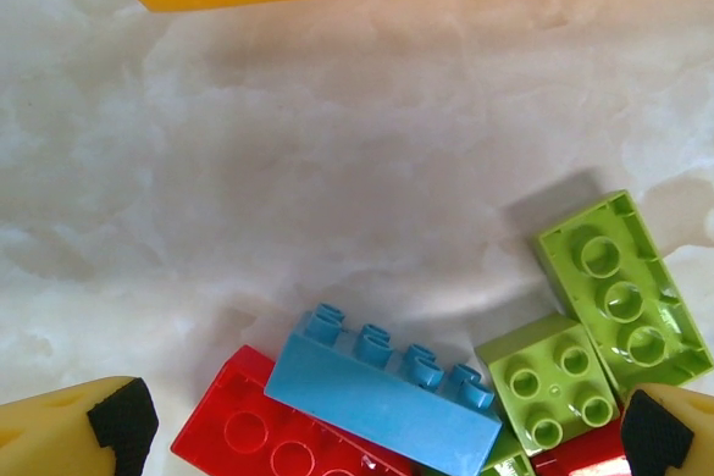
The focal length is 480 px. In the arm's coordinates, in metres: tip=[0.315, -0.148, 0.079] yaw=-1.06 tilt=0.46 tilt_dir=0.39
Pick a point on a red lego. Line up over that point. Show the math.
Red lego: pixel (584, 475)
Spot straight below the gripper: (378, 354)
Offset right in the image ~ 0.057 m
Offset up in the image ~ -0.033 m
Image right, in the arm's axes = (cos(yaw), sin(yaw)) = (cos(-1.06), sin(-1.06)) = (0.489, -0.872)
Image up, in the arm's axes = (-sin(yaw), cos(yaw)) = (0.872, 0.489)
Move = offset right * image right + offset up * image up = 0.057 * (0.489, -0.872) + (-0.033) * (0.872, 0.489) = (-0.001, -0.066) m
Target = tip + move = (0.315, -0.148) + (-0.001, -0.066) = (0.314, -0.214) m
Distance to move = sqrt((-0.001)**2 + (-0.066)**2) = 0.066 m
Lined up before the move (within 0.02 m)? 0.066 >= 0.02, so no
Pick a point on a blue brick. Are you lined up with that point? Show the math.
Blue brick: pixel (381, 393)
Spot straight below the gripper: (378, 354)
Offset right in the image ~ 0.000 m
Offset up in the image ~ -0.009 m
Image right, in the arm's axes = (cos(yaw), sin(yaw)) = (cos(-1.06), sin(-1.06)) = (0.489, -0.872)
Image up, in the arm's axes = (-sin(yaw), cos(yaw)) = (0.872, 0.489)
Move = offset right * image right + offset up * image up = 0.000 * (0.489, -0.872) + (-0.009) * (0.872, 0.489) = (-0.008, -0.004) m
Target = tip + move = (0.315, -0.148) + (-0.008, -0.004) = (0.307, -0.152) m
Distance to move = sqrt((-0.008)**2 + (-0.004)**2) = 0.009 m
Lined up (within 0.02 m)? 0.009 < 0.02, so yes
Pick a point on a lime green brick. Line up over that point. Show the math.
Lime green brick: pixel (552, 385)
Spot straight below the gripper: (378, 354)
Offset right in the image ~ 0.052 m
Offset up in the image ~ -0.011 m
Image right, in the arm's axes = (cos(yaw), sin(yaw)) = (cos(-1.06), sin(-1.06)) = (0.489, -0.872)
Image up, in the arm's axes = (-sin(yaw), cos(yaw)) = (0.872, 0.489)
Move = offset right * image right + offset up * image up = 0.052 * (0.489, -0.872) + (-0.011) * (0.872, 0.489) = (0.016, -0.051) m
Target = tip + move = (0.315, -0.148) + (0.016, -0.051) = (0.331, -0.199) m
Distance to move = sqrt(0.016**2 + (-0.051)**2) = 0.053 m
Lined up before the move (within 0.02 m)? 0.053 >= 0.02, so no
